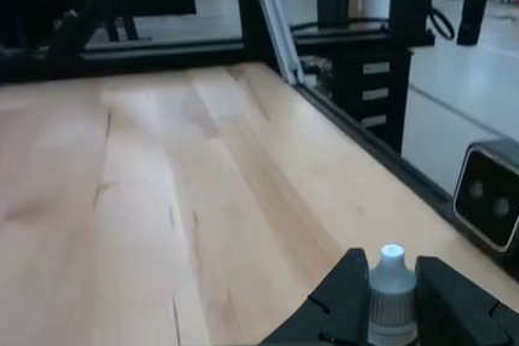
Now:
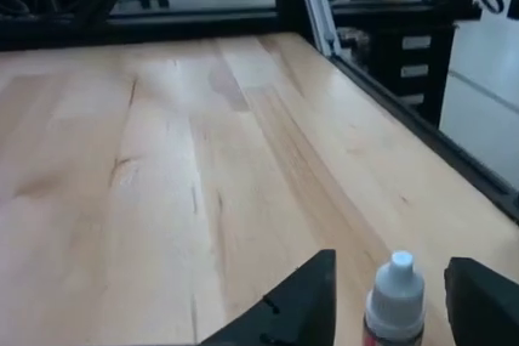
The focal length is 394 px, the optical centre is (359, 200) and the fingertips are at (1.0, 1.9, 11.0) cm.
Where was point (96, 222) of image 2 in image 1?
[84, 242]
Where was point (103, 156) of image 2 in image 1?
[86, 182]
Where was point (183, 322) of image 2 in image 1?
[168, 324]
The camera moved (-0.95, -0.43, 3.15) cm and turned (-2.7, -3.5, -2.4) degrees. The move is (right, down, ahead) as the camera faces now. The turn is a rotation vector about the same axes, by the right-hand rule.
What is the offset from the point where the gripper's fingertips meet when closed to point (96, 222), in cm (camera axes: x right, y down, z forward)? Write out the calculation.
Match in image 1: (84, 242)
Lens distortion: small
Corrected for the turn = (84, 242) rotated by (2.7, 3.5, 2.4) degrees = (118, 211)
Shift in x = 118 - 96 = 22 px
Pixels from centre = 118 - 359 = -241 px
Depth = (focal length * move right - pixels from centre * move ahead) / shift = (394 * (-0.95) - (-241) * 3.15) / 22 = (-374.3 - (-759.15)) / 22 = 384.85 / 22 = 17.5 cm
Right of the camera = (x - centre x) * depth / focal length = (96 - 359) * 17.5 / 394 = -11.7 cm
Down from the camera = (y - centre y) * depth / focal length = (222 - 200) * 17.5 / 394 = 1.0 cm
From the fingertips = (right, down, depth) - fingertips = (-11.7, 1.0, 17.5) - (1.0, 1.9, 11.0) = (-12.7, -0.9, 6.5) cm
Between the fingers? no
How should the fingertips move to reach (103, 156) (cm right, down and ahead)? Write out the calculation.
Match in image 1: (86, 182)
Lens distortion: small, but the parallax is too slight for a reliable depth
Depth by eye ≈ 23.3 cm
Right of the camera ≈ -15.3 cm
Down from the camera ≈ -2.7 cm
From the fingertips = (right, down, depth) - fingertips = (-15.3, -2.7, 23.3) - (1.0, 1.9, 11.0) = (-16.3, -4.6, 12.3) cm
Between the fingers? no
